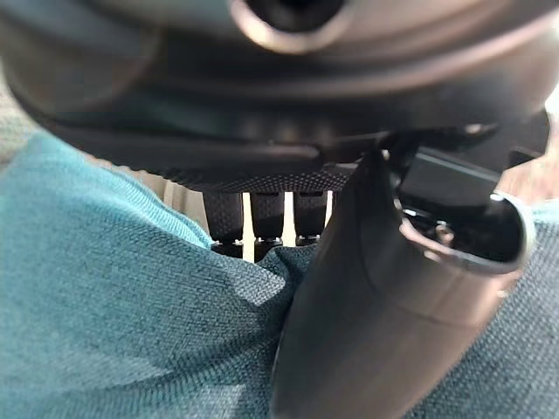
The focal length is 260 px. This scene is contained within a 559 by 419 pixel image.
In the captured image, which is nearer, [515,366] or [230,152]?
[230,152]

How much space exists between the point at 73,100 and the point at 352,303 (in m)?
0.08

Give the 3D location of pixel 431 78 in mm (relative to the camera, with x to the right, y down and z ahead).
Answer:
(26, -26, 49)

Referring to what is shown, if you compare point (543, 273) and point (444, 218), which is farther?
point (543, 273)

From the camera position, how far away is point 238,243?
5.92 inches

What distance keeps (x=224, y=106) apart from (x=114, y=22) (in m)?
0.02

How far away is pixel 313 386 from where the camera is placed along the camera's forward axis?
0.279 ft

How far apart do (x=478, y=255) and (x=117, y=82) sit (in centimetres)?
9.0

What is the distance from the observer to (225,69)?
0.05 m

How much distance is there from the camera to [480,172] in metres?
0.06

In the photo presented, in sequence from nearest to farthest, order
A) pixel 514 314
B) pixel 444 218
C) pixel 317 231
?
1. pixel 444 218
2. pixel 514 314
3. pixel 317 231

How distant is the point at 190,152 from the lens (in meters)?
0.07

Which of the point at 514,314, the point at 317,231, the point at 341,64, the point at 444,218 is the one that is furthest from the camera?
the point at 317,231

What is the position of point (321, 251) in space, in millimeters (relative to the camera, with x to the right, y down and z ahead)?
(10, 10, 85)

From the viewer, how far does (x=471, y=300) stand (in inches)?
2.39

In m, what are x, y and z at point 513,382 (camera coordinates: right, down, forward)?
(0.072, 0.053, 0.086)

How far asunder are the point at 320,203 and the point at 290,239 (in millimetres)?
48

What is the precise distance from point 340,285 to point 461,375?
59 mm

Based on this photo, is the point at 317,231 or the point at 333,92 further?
the point at 317,231

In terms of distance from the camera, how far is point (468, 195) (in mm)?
67

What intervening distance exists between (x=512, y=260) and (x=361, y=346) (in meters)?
0.04

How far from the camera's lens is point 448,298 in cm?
6.1

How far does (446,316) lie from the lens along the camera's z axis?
2.49 inches
